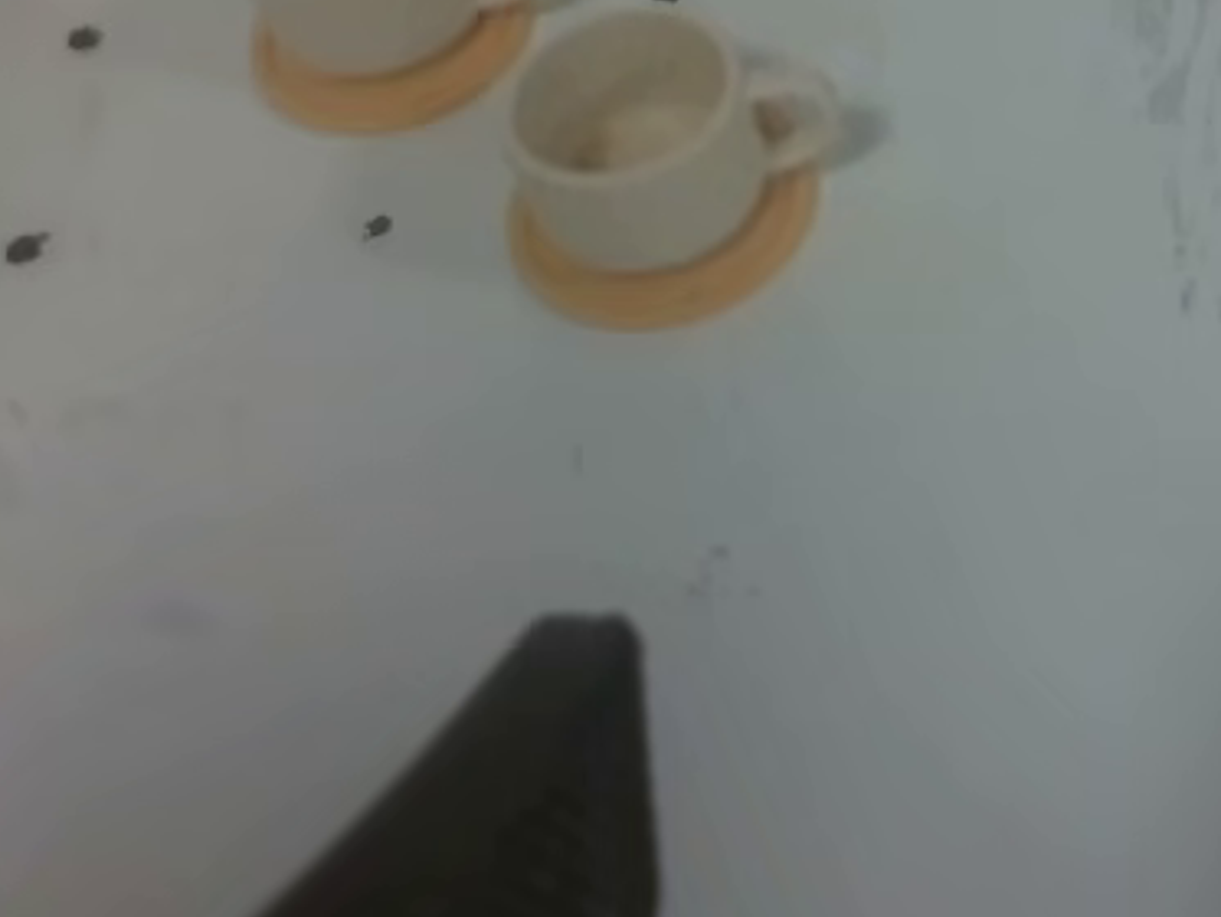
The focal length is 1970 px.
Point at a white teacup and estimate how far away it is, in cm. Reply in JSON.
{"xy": [594, 135], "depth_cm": 46.6}
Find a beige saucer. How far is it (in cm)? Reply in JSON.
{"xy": [391, 103], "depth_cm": 49.7}
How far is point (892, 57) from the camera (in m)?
0.492
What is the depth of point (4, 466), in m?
0.443
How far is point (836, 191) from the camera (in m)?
0.466
